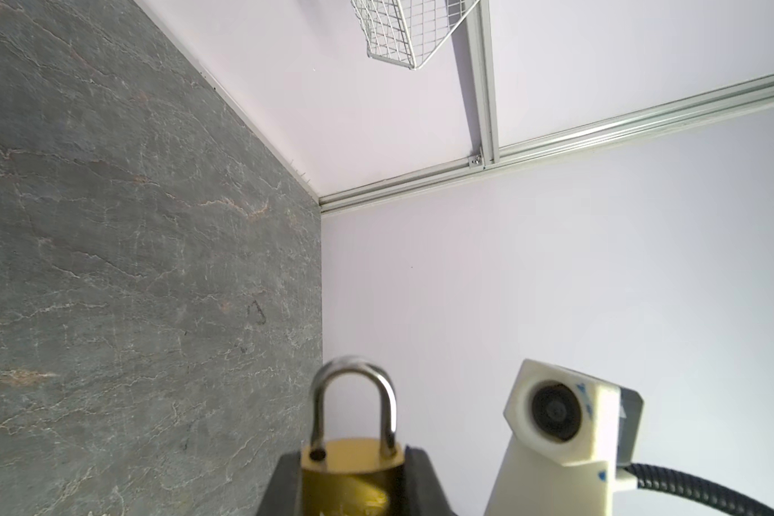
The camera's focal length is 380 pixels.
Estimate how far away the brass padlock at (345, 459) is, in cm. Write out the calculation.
Actual size: about 2.4 cm
Edge pixels: (301, 459), (403, 459)
Size in pixels = 403 - 301 = 102 px
Distance from the camera = focal length * actual size / size in pixels = 380 * 2.4 / 102 = 8.9 cm
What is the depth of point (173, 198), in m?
0.46
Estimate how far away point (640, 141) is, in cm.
72.2
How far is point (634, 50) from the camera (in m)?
0.59
